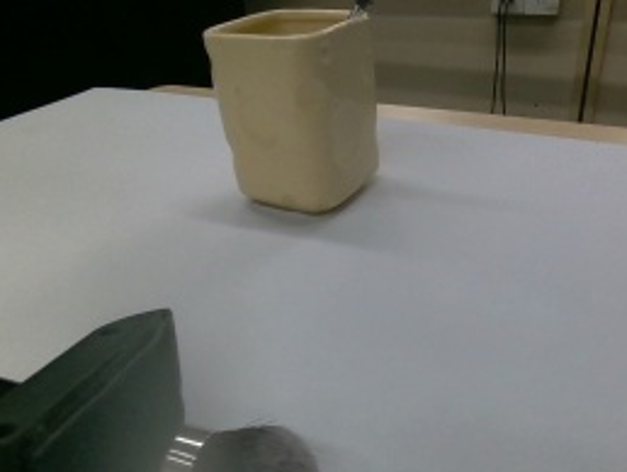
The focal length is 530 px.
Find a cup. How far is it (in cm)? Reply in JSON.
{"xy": [290, 54], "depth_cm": 28.0}
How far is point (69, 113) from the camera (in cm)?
56.8
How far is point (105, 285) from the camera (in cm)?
29.3
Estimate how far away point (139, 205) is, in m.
0.374
